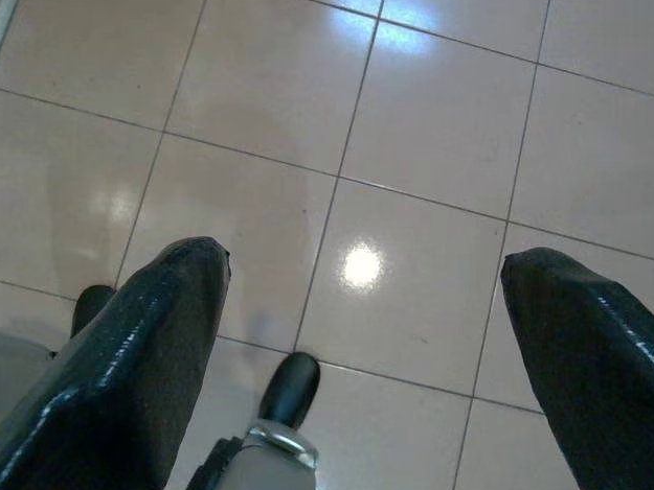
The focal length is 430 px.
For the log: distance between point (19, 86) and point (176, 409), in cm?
It comes to 80.1 centimeters.
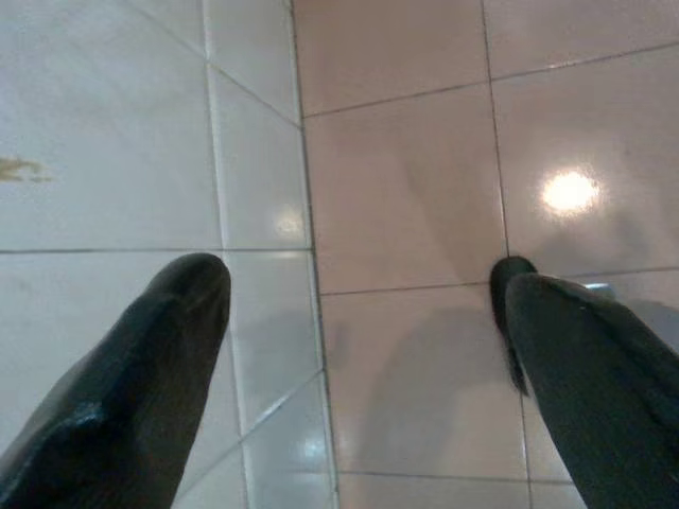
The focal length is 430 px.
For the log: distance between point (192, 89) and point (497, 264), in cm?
It comes to 46.5 centimeters.
